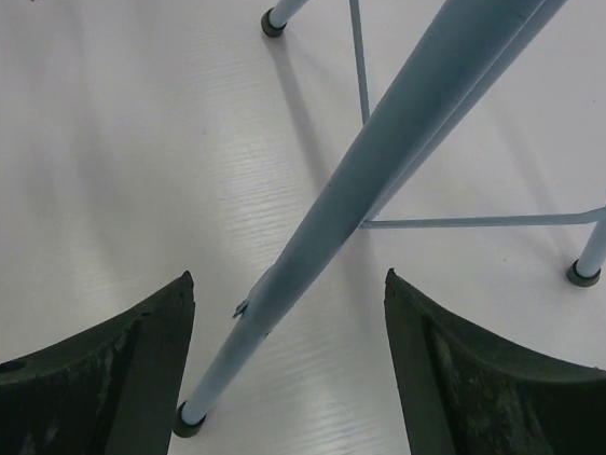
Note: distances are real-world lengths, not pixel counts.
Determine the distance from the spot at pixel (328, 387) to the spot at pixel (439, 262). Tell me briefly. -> That's roughly 122 mm.
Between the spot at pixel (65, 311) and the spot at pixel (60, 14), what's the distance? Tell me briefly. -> Somewhere around 239 mm.
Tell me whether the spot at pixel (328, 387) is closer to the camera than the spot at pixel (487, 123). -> yes
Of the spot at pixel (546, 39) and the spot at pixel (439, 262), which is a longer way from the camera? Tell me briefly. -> The spot at pixel (546, 39) lies farther out.
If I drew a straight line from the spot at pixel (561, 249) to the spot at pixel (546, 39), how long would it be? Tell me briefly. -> Approximately 195 mm.
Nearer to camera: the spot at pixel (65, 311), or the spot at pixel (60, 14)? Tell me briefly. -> The spot at pixel (65, 311) is the nearer one.
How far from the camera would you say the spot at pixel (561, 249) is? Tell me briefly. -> Approximately 326 mm.
